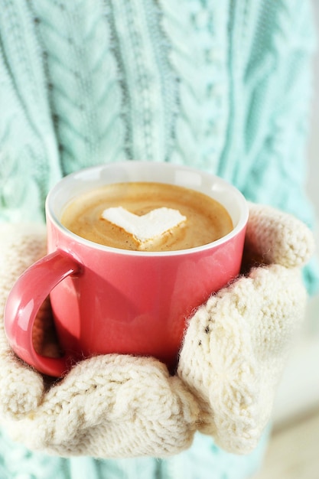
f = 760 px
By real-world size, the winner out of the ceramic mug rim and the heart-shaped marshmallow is the ceramic mug rim.
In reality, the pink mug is 9cm wide.
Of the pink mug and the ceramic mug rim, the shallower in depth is the pink mug.
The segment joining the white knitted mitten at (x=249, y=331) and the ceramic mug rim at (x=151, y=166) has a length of 10cm.
